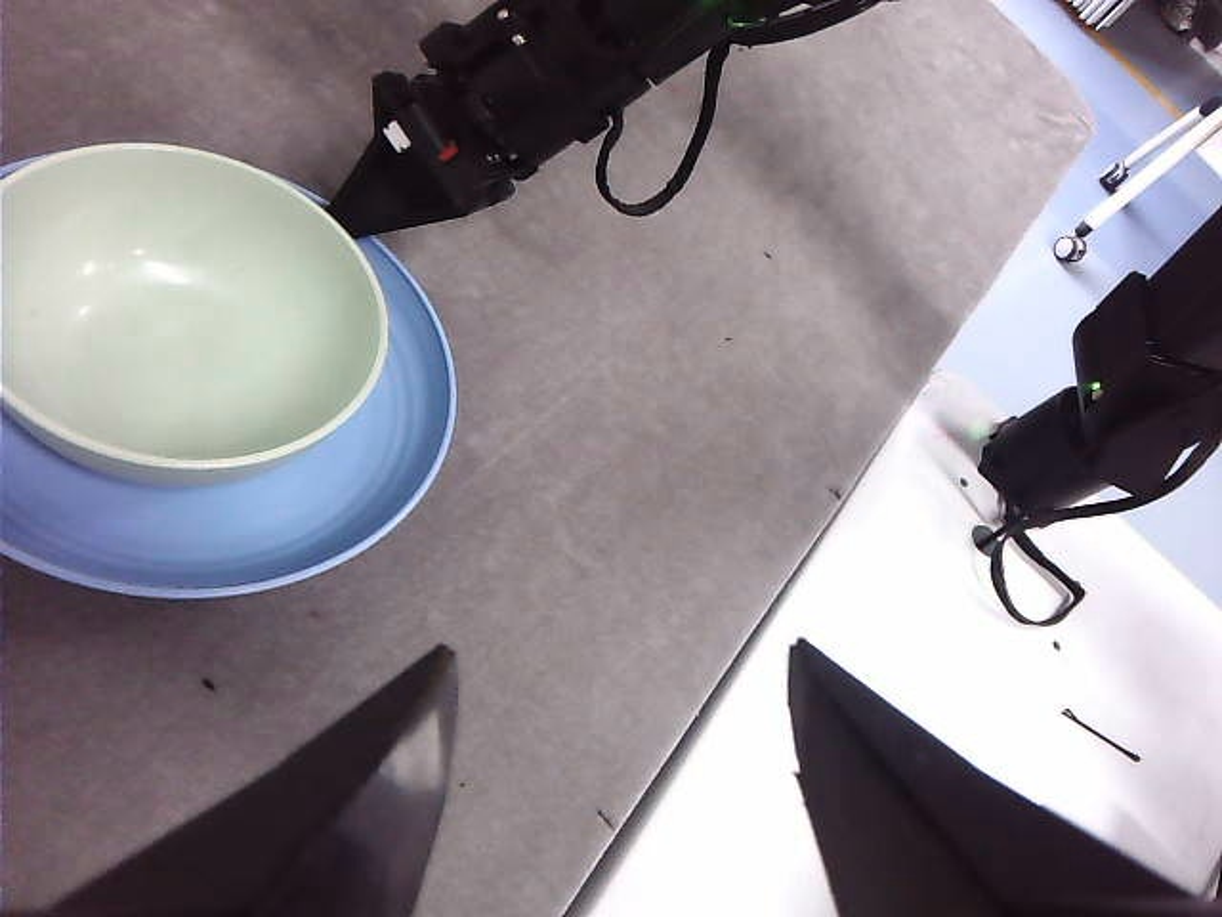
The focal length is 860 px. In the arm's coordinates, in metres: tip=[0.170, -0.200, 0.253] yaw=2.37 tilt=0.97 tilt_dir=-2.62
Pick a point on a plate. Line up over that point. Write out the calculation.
Plate: at (251, 545)
Going straight down, the gripper lands at: (388, 870)
Gap right in the picture ~ -0.067 m
Gap up in the picture ~ 0.097 m
Picture right, in the arm's axes = (cos(yaw), sin(yaw)) = (cos(2.37), sin(2.37)) = (-0.717, 0.697)
Picture up, in the arm's axes = (-sin(yaw), cos(yaw)) = (-0.697, -0.717)
Move = gap right * picture right + gap up * picture up = -0.067 * (-0.717, 0.697) + 0.097 * (-0.697, -0.717) = (-0.020, -0.116) m
New position = tip + move = (0.170, -0.200) + (-0.020, -0.116) = (0.150, -0.316) m
Length of the move = sqrt((-0.020)**2 + (-0.116)**2) = 0.118 m
Lined up before moving (within 0.02 m)? 0.118 >= 0.02, so no
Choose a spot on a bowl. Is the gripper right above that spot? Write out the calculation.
Bowl: at (174, 308)
Going straight down, the gripper lands at: (388, 870)
Gap right in the picture ~ -0.112 m
Gap up in the picture ~ 0.185 m
Picture right, in the arm's axes = (cos(yaw), sin(yaw)) = (cos(2.37), sin(2.37)) = (-0.717, 0.697)
Picture up, in the arm's axes = (-sin(yaw), cos(yaw)) = (-0.697, -0.717)
Move = gap right * picture right + gap up * picture up = -0.112 * (-0.717, 0.697) + 0.185 * (-0.697, -0.717) = (-0.049, -0.211) m
New position = tip + move = (0.170, -0.200) + (-0.049, -0.211) = (0.121, -0.411) m
Length of the move = sqrt((-0.049)**2 + (-0.211)**2) = 0.217 m
Lined up (within 0.02 m)? 0.217 >= 0.02, so no
